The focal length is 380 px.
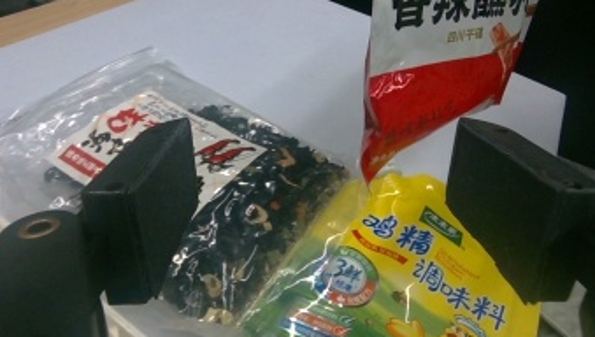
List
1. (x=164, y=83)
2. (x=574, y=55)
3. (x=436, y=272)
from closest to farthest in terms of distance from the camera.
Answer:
1. (x=436, y=272)
2. (x=164, y=83)
3. (x=574, y=55)

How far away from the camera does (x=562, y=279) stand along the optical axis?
0.254ft

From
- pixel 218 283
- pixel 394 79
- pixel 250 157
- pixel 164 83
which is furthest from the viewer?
pixel 164 83

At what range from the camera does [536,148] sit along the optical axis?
8.7 cm

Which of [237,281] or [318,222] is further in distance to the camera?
[318,222]

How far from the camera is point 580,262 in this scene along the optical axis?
2.93 inches

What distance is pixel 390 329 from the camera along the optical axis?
0.21 m

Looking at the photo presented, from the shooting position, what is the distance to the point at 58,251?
63mm

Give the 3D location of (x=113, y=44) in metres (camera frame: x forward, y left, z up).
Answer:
(0.395, 0.193, 0.130)

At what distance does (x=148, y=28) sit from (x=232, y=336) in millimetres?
357

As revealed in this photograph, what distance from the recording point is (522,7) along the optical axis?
8.93 inches

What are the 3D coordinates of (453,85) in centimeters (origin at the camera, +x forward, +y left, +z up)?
(21.9, -9.1, 4.8)

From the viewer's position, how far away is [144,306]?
0.21 meters

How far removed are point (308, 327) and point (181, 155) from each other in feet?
0.48

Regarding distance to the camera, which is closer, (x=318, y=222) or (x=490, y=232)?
(x=490, y=232)

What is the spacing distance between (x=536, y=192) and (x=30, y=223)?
0.10 m

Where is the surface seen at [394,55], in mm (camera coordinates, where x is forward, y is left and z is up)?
(187, -48, 56)

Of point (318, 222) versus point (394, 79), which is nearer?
point (394, 79)

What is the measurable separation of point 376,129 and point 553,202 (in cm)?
12.8

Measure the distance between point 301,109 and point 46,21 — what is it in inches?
12.97

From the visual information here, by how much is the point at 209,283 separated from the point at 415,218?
147mm

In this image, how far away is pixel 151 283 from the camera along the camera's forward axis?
7.8 centimetres

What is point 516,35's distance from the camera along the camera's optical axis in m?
0.24
